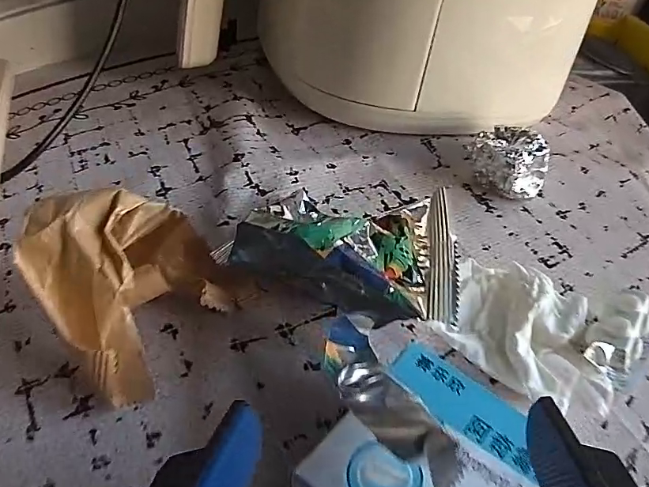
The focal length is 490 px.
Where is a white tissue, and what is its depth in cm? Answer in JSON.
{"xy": [510, 322], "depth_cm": 18.9}
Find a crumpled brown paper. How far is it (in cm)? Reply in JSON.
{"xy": [99, 275], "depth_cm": 13.6}
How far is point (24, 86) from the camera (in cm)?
26.8
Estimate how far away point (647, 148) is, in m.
0.35
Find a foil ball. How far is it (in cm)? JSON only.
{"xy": [510, 160], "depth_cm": 24.6}
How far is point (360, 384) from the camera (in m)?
0.14
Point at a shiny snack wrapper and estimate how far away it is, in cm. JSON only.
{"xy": [328, 251], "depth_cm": 15.6}
